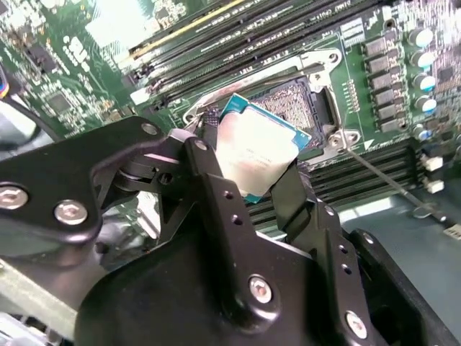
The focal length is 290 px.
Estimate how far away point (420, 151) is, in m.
0.180
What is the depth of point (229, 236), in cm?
7.0
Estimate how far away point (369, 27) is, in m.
0.154
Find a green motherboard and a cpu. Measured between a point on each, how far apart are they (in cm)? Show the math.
Green motherboard: pixel (64, 86), depth ≈ 17.9 cm
Cpu: pixel (253, 148), depth ≈ 14.3 cm
Gap in the image plane ≈ 12.4 cm
Depth gap = 17.9 - 14.3 = 3.6 cm
Distance = sqrt(gap in the image plane^2 + depth gap^2) = sqrt(12.4^2 + 3.6^2) = 12.9 cm
